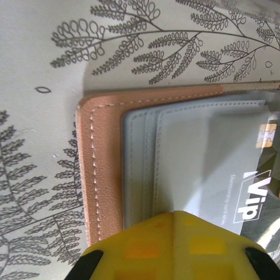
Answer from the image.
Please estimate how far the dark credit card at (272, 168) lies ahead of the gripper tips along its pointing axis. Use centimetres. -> 2.4 cm
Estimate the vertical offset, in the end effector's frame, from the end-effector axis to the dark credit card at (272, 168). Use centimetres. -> Up by 1.1 cm
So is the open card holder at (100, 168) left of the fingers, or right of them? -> Left
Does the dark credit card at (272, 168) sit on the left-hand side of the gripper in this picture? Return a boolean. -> False
